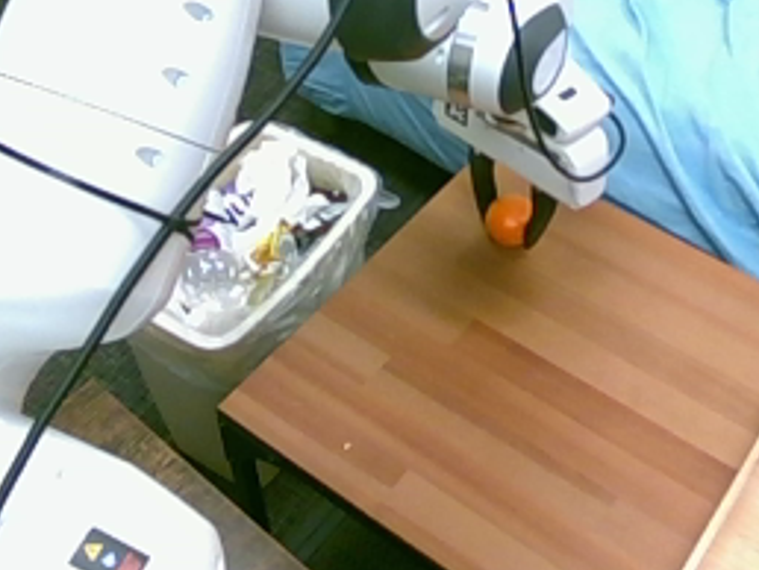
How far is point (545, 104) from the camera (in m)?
1.046
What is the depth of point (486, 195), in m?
1.217
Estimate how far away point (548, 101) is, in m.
1.049
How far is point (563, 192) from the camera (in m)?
1.095
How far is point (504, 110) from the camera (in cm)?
96.5
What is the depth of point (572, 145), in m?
1.053
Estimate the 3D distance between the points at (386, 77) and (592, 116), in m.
0.197
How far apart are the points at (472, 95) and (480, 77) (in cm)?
2.2
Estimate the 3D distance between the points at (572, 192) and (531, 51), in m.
0.193
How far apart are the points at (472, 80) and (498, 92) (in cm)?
2.4
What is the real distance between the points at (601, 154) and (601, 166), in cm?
1.2
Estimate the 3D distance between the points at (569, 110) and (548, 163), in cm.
6.6
